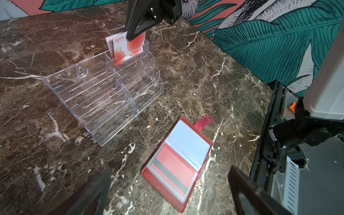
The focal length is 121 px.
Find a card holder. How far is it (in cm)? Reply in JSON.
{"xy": [161, 185], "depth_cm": 23.0}
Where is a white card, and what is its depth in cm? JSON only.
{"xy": [128, 46], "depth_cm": 25.0}
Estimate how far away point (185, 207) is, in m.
0.225
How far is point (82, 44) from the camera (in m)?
0.344
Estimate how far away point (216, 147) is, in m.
0.312
